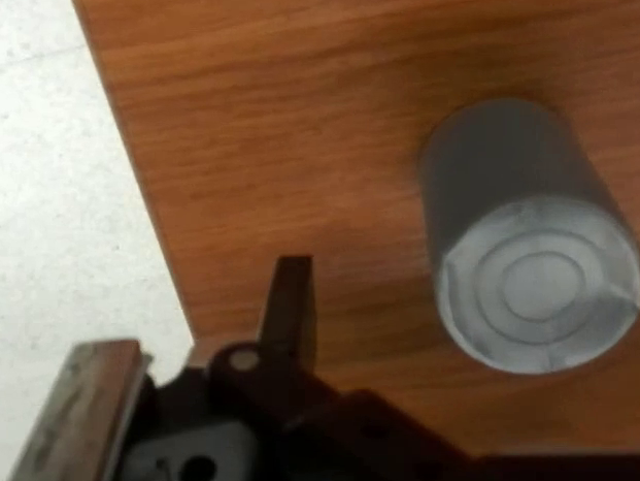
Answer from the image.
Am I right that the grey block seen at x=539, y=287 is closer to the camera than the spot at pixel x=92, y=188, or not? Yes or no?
yes

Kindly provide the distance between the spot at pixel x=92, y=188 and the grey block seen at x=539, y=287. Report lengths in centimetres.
96.7 cm

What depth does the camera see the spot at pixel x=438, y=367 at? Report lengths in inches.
10.2 in

